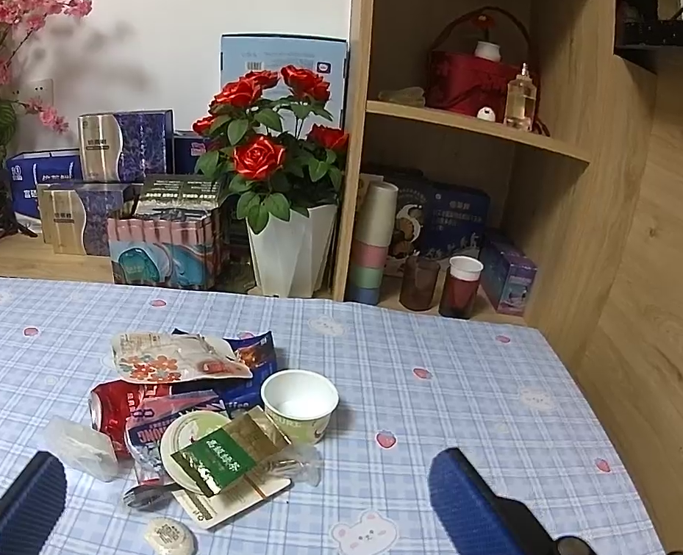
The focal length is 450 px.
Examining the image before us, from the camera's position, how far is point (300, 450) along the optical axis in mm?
461

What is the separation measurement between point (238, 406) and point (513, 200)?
32.80 inches

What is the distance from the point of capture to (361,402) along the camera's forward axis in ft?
1.903

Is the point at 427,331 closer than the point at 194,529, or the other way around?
the point at 194,529

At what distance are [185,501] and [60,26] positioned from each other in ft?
3.888

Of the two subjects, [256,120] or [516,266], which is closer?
[256,120]

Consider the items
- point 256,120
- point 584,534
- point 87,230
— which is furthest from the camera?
point 87,230

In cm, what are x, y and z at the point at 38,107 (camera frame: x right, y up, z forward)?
(-72.9, 46.0, 89.9)

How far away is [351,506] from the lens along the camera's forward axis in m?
0.423

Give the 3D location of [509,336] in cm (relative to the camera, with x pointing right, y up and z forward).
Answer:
(32.1, -10.1, 80.9)

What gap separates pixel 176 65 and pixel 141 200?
0.372 metres

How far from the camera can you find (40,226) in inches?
40.23

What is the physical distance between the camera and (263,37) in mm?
876

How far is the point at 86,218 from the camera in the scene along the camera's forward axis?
0.906 metres

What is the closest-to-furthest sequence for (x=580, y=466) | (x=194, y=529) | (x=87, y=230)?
(x=194, y=529)
(x=580, y=466)
(x=87, y=230)

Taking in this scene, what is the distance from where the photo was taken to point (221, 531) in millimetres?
368

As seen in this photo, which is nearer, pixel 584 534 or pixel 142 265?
pixel 584 534

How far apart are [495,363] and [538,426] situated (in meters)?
0.151

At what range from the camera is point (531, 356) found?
75.6 cm

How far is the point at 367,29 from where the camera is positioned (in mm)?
619

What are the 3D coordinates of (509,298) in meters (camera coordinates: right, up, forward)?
(0.359, -0.035, 0.920)

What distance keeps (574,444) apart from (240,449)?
0.466 m

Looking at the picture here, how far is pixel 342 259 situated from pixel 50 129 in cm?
90.0
